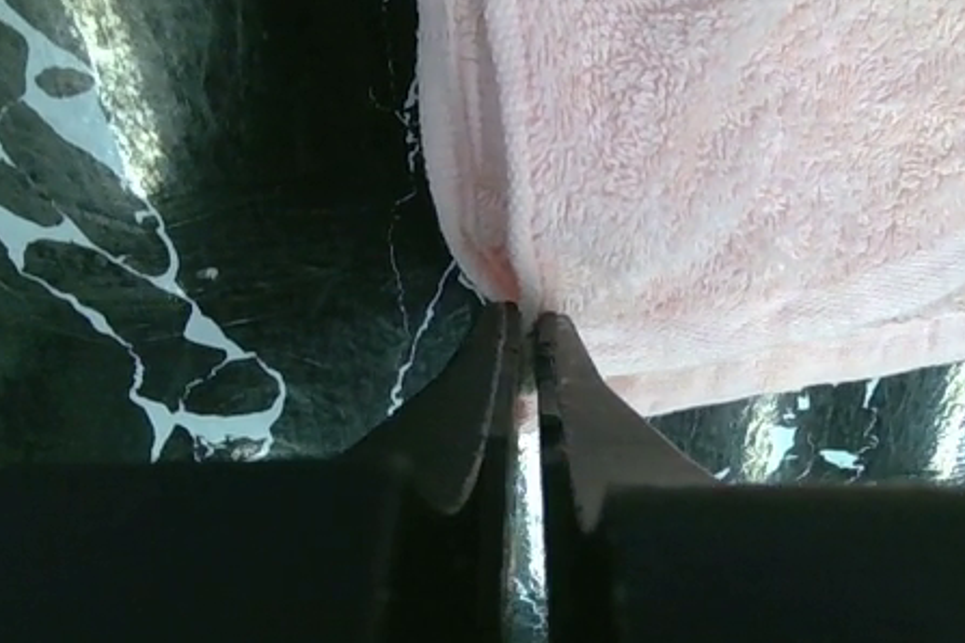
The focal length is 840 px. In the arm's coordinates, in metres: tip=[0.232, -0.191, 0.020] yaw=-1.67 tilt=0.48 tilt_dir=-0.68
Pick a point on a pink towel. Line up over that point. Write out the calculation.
Pink towel: pixel (825, 5)
Going straight down, the gripper lands at: (516, 304)
Gap right in the image ≈ 0.055 m
Gap up in the image ≈ 0.054 m
Image right, in the arm's axes = (cos(yaw), sin(yaw)) = (cos(-1.67), sin(-1.67)) = (-0.099, -0.995)
Image up, in the arm's axes = (-sin(yaw), cos(yaw)) = (0.995, -0.099)
Move = gap right × image right + gap up × image up = 0.055 × (-0.099, -0.995) + 0.054 × (0.995, -0.099) = (0.048, -0.060) m
Target = tip + move = (0.232, -0.191) + (0.048, -0.060) = (0.280, -0.251) m
Distance to move = √(0.048² + (-0.060)²) = 0.077 m
Lined up before moving (within 0.02 m)? 0.077 ≥ 0.02, so no
